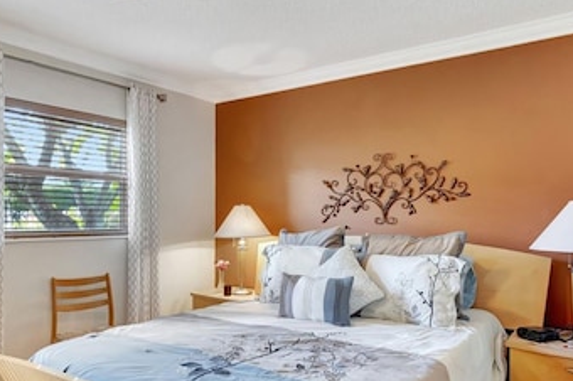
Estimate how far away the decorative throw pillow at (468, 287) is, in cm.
274.0
